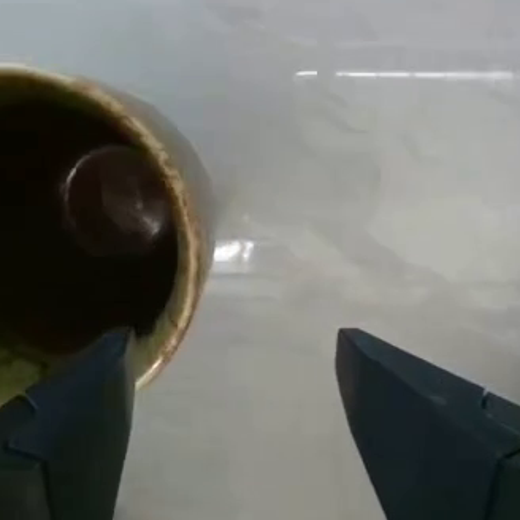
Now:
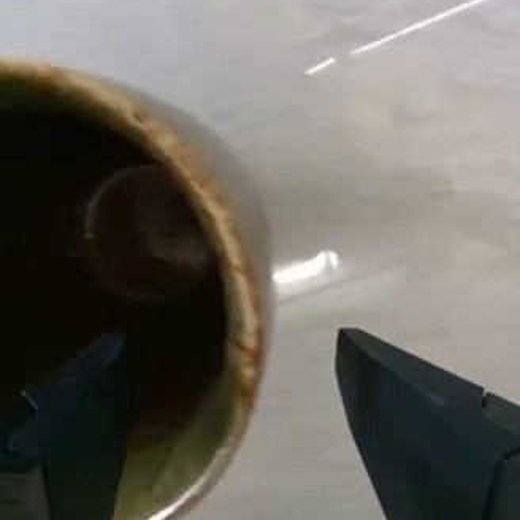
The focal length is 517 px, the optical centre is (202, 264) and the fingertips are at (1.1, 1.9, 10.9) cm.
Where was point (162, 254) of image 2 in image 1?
[118, 220]
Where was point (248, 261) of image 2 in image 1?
[200, 252]
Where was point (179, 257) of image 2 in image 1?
[132, 226]
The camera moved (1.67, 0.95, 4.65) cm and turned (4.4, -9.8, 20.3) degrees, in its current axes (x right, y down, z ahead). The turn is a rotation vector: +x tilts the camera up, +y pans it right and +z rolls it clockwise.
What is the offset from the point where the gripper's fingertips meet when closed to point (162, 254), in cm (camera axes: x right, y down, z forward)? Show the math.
Same point in image 1: (118, 220)
Lens distortion: small
With the camera's turn undone = (118, 220) rotated by (-4.4, 9.8, -20.3) degrees = (203, 275)
Disparity in x = 203 - 162 = 41 px
Pixels from centre = 203 - 202 = 1 px
Depth = (focal length · move right - pixels from centre · move ahead) / disparity = (517 · 1.67 - 1 · 4.65) / 41 = (863.39 - 4.65) / 41 = 858.74 / 41 = 20.9 cm
Right of the camera = (x - centre x) · depth / focal length = (162 - 202) · 20.9 / 517 = -1.6 cm
Down from the camera = (y - centre y) · depth / focal length = (254 - 264) · 20.9 / 517 = -0.4 cm
From the fingertips = (right, down, depth) - fingertips = (-1.6, -0.4, 20.9) - (1.1, 1.9, 10.9) = (-2.7, -2.3, 10.0) cm
If I closed now, would that point be between the fingertips? no
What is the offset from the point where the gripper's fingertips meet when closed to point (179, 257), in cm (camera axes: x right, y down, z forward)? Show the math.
Same point in image 1: (132, 226)
Lens distortion: small
With the camera's turn undone = (132, 226) rotated by (-4.4, 9.8, -20.3) degrees = (217, 276)
Disparity in x = 217 - 179 = 38 px
Pixels from centre = 217 - 202 = 15 px
Depth = (focal length · move right - pixels from centre · move ahead) / disparity = (517 · 1.67 - 15 · 4.65) / 38 = (863.39 - 69.75) / 38 = 793.64 / 38 = 20.9 cm
Right of the camera = (x - centre x) · depth / focal length = (179 - 202) · 20.9 / 517 = -0.9 cm
Down from the camera = (y - centre y) · depth / focal length = (257 - 264) · 20.9 / 517 = -0.3 cm
From the fingertips = (right, down, depth) - fingertips = (-0.9, -0.3, 20.9) - (1.1, 1.9, 10.9) = (-2.0, -2.2, 10.0) cm
If I closed now, would that point be between the fingertips? no
